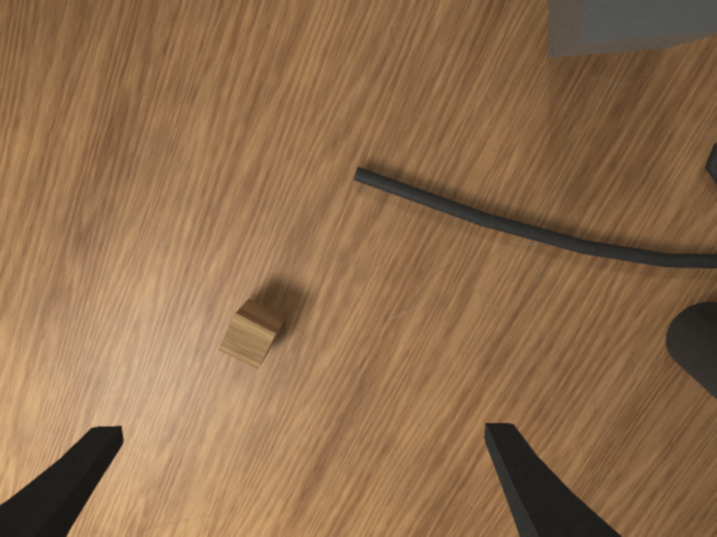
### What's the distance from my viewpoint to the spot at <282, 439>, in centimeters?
~29.5 centimeters

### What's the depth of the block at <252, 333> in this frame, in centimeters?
~25.6 centimeters

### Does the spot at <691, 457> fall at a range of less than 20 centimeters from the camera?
no

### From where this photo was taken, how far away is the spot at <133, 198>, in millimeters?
~266 millimeters

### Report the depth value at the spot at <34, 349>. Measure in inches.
~11.6 inches

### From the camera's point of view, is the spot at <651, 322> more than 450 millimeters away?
no

